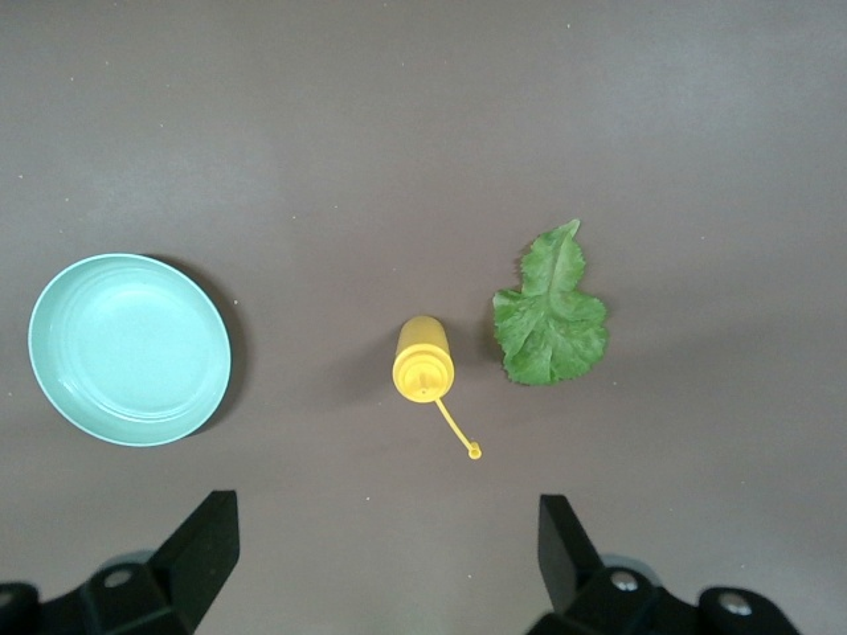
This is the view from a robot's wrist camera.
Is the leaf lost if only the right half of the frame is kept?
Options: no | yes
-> no
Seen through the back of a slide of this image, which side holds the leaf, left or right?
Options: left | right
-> left
